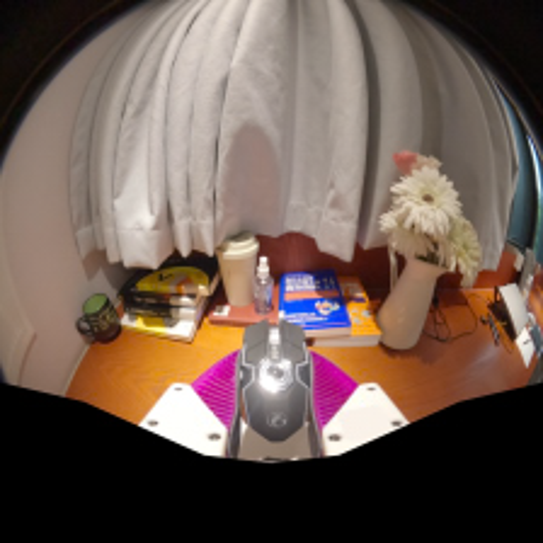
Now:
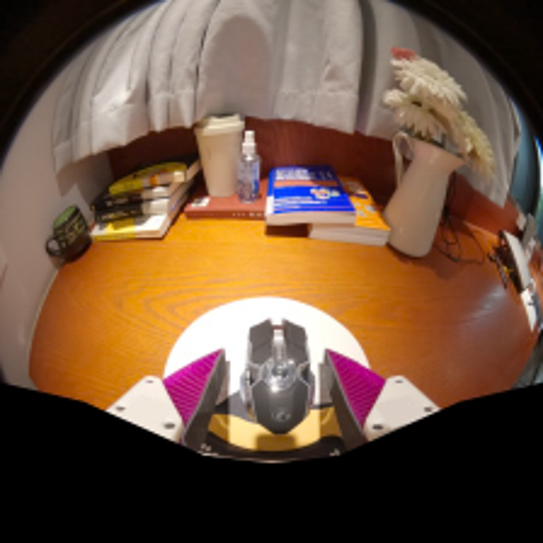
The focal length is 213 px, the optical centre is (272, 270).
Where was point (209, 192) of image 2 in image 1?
[229, 301]
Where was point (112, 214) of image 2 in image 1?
[142, 310]
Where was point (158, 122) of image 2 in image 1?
[184, 249]
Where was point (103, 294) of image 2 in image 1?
[142, 384]
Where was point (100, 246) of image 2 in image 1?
[131, 336]
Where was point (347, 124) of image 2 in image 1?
[347, 253]
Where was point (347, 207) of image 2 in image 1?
[345, 323]
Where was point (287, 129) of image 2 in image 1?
[295, 239]
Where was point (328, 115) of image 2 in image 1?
[330, 242]
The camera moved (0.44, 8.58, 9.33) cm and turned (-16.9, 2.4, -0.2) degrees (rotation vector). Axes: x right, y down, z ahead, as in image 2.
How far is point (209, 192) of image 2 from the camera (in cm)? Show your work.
In image 1: (229, 301)
Lens distortion: too large to triangulate
Depth ≈ 40.2 cm
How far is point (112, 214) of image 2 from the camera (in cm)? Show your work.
In image 1: (142, 310)
Lens distortion: too large to triangulate
Depth ≈ 34.1 cm
